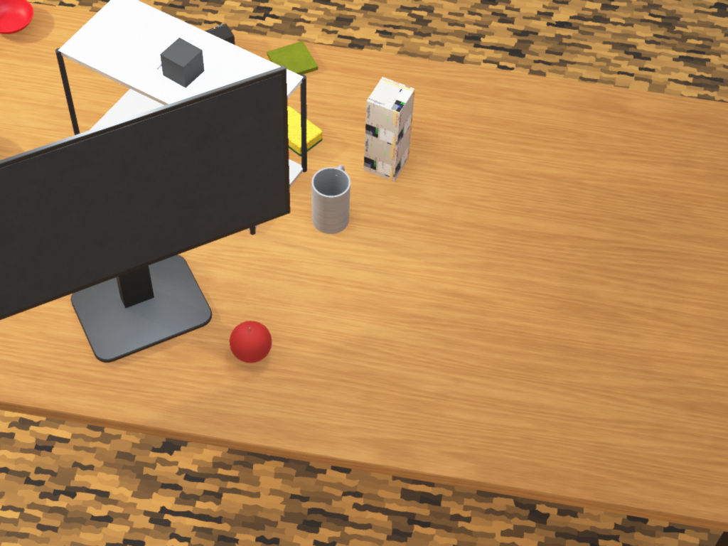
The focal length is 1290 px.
how far is it the tile @ x=293, y=58 to the box @ x=388, y=129
(A) 65cm
(B) 39cm
B
Compare the depth of the monitor @ x=142, y=210 and the surface at x=581, y=188. Which is farther?
(A) the monitor @ x=142, y=210
(B) the surface at x=581, y=188
B
Tell me how far into the scene the box @ x=388, y=129 sits, measured from the camera.
(A) 1047cm
(B) 501cm
(C) 2188cm
(D) 240cm
D
please estimate depth for the tile @ x=293, y=58
(A) 268cm
(B) 31cm
(C) 131cm
(D) 64cm
A
dist the monitor @ x=142, y=210 to the mug @ x=330, y=200?
(A) 62cm
(B) 24cm
(C) 39cm
(D) 100cm
C
